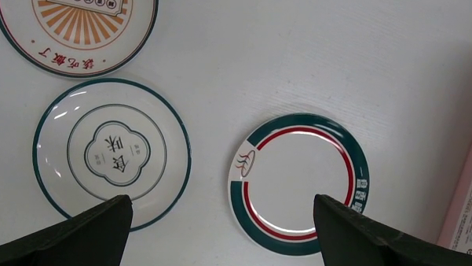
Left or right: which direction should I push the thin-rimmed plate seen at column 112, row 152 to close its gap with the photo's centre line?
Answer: right
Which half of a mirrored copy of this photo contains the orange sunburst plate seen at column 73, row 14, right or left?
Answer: right
